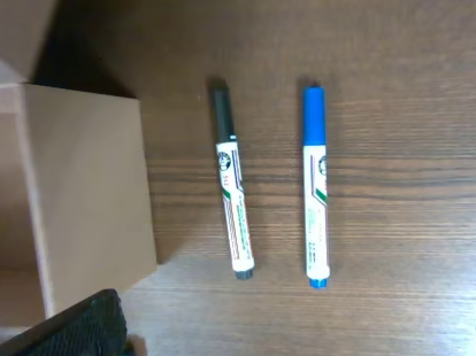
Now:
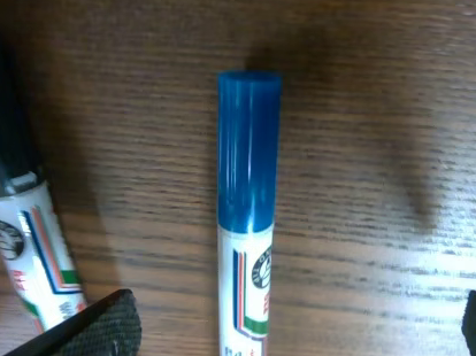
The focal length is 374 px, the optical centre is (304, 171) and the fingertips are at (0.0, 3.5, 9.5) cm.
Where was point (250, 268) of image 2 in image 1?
[317, 163]
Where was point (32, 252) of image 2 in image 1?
[232, 167]
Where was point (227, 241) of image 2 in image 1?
[307, 150]
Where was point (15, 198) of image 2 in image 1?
[228, 143]
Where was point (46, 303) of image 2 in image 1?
[233, 193]
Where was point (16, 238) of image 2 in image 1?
[228, 160]
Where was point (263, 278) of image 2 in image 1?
[323, 170]
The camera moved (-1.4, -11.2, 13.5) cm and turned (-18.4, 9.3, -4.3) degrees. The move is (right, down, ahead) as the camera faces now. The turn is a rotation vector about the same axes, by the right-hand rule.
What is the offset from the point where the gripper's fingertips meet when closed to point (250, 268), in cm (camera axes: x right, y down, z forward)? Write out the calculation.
Same point in image 1: (317, 163)
Lens distortion: small
Without the rotation = (317, 163) rotated by (18.4, -9.3, 4.3) degrees = (260, 36)
Parallax in y = 36 - 268 = -232 px
Pixels from centre = 36 - 171 = -135 px
Depth = (focal length * move down - pixels from centre * move ahead) / parallax = (374 * (-11.2) - (-135) * 13.5) / (-232) = (-4188.8 - (-1822.5)) / (-232) = -2366.3 / (-232) = 10.2 cm
Right of the camera = (x - centre x) * depth / focal length = (250 - 304) * 10.2 / 374 = -1.5 cm
Down from the camera = (y - centre y) * depth / focal length = (268 - 171) * 10.2 / 374 = 2.6 cm
Offset = (right, down, depth) - fingertips = (-1.5, 2.6, 10.2) - (0.0, 3.5, 9.5) = (-1.5, -0.9, 0.7) cm
Between the fingers? maybe
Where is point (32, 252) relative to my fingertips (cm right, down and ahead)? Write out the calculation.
Same point in image 1: (232, 167)
Lens distortion: small
Without the rotation = (232, 167) rotated by (18.4, -9.3, 4.3) degrees = (165, 30)
Parallax in y = 30 - 252 = -222 px
Pixels from centre = 30 - 171 = -141 px
Depth = (focal length * move down - pixels from centre * move ahead) / parallax = (374 * (-11.2) - (-141) * 13.5) / (-222) = (-4188.8 - (-1903.5)) / (-222) = -2285.3 / (-222) = 10.3 cm
Right of the camera = (x - centre x) * depth / focal length = (32 - 304) * 10.3 / 374 = -7.5 cm
Down from the camera = (y - centre y) * depth / focal length = (252 - 171) * 10.3 / 374 = 2.2 cm
Offset = (right, down, depth) - fingertips = (-7.5, 2.2, 10.3) - (0.0, 3.5, 9.5) = (-7.5, -1.3, 0.8) cm
Between the fingers? no
